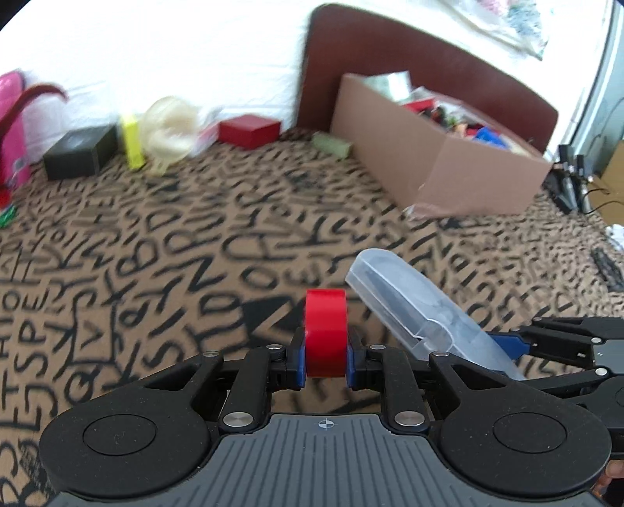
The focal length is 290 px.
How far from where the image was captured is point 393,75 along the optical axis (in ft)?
1.203

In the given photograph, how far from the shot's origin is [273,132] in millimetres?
430

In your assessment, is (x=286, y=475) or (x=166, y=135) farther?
(x=166, y=135)

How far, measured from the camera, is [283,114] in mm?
473

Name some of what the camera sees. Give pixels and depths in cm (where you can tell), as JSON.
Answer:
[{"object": "red box", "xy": [249, 130], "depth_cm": 38.2}, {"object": "yellow-green packet", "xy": [132, 140], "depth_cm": 30.0}, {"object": "black box", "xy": [79, 152]}, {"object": "tan bedspread", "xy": [163, 249], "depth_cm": 23.5}]

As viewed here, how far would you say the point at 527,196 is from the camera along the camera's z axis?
414mm

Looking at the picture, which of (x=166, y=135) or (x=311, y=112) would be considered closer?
(x=166, y=135)

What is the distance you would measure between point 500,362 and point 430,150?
23.2 centimetres

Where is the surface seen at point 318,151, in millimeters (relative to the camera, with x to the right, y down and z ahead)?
(-9, -178, 434)

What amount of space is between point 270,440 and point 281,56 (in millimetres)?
515

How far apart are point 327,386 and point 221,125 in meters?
0.398

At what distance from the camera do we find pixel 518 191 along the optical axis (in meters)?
0.391

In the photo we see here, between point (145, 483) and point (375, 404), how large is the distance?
168 mm

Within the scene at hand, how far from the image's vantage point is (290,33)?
0.365 meters

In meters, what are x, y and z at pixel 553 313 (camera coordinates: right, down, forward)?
(0.284, 0.060, 0.275)

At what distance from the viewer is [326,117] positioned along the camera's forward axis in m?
0.484

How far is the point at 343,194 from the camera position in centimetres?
35.5

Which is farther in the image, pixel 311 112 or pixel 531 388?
pixel 311 112
